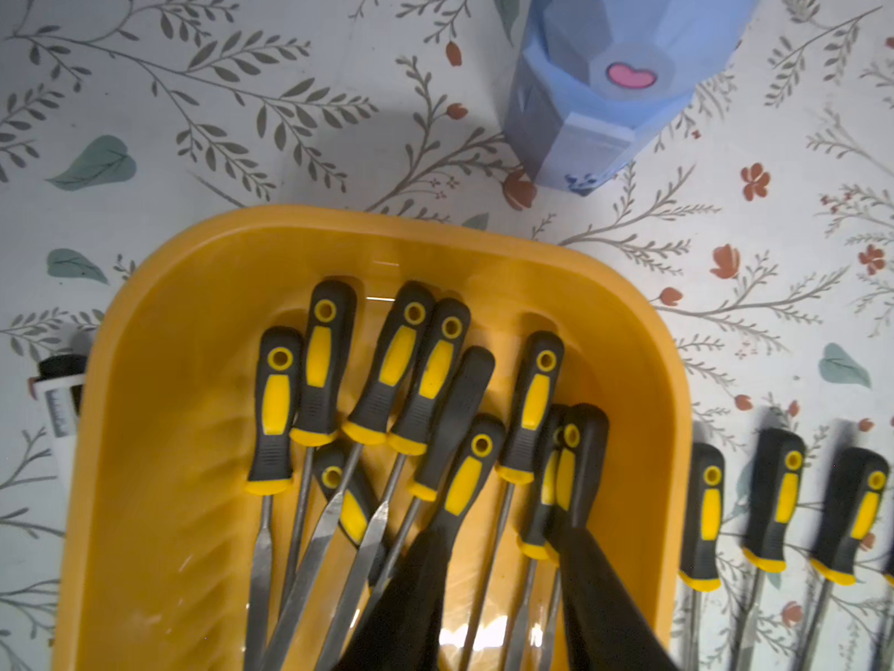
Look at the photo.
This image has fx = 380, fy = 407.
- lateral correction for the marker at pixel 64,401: Left.
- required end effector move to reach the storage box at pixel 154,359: Left 9.8 cm; up 3.4 cm; forward 3.1 cm.
